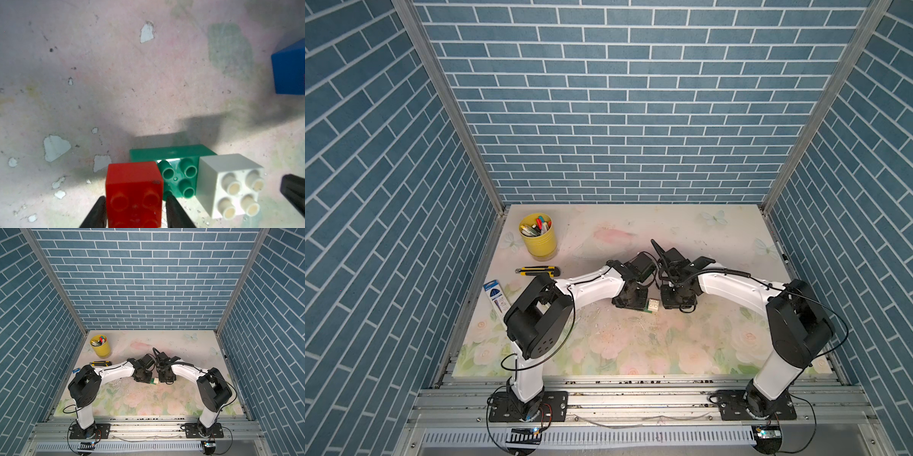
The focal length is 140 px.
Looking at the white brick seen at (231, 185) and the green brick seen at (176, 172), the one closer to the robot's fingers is the green brick.
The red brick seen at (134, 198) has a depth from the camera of 7 centimetres.
